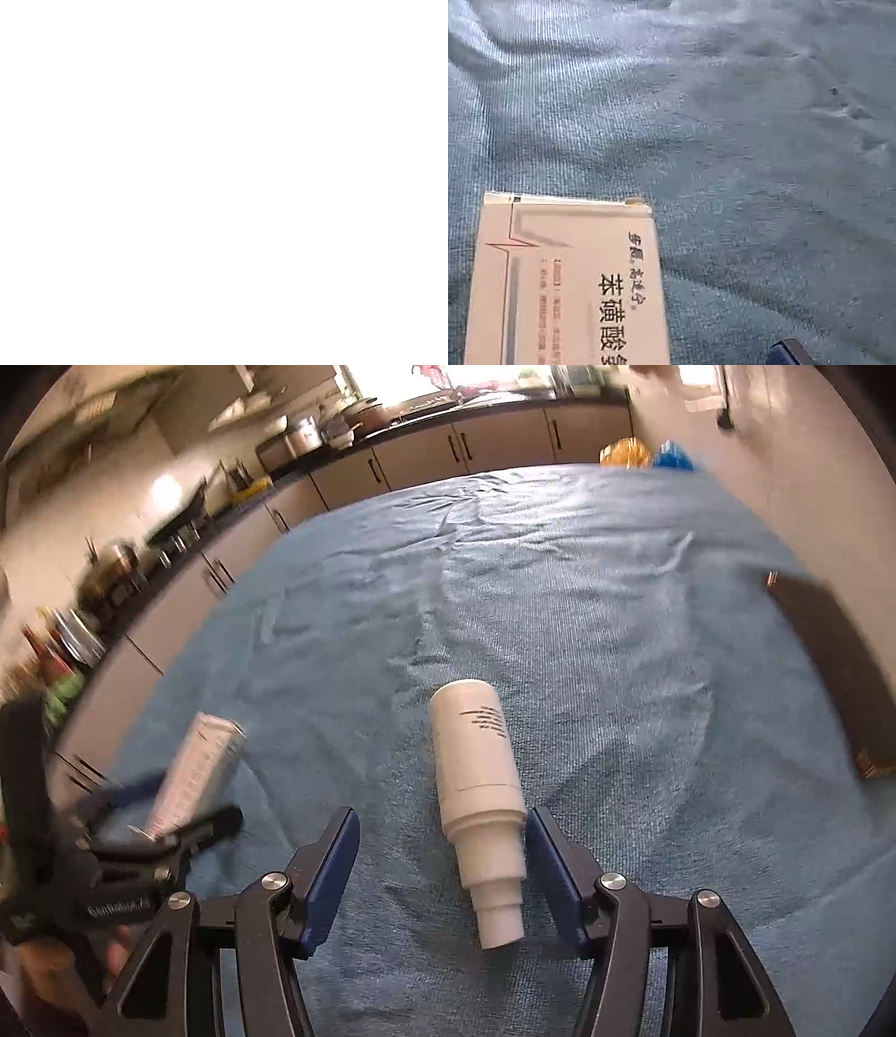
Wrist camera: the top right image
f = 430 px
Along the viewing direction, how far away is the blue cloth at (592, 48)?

Maybe 199 mm.

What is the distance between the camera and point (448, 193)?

Estimated at 134 mm.

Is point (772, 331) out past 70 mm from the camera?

Yep

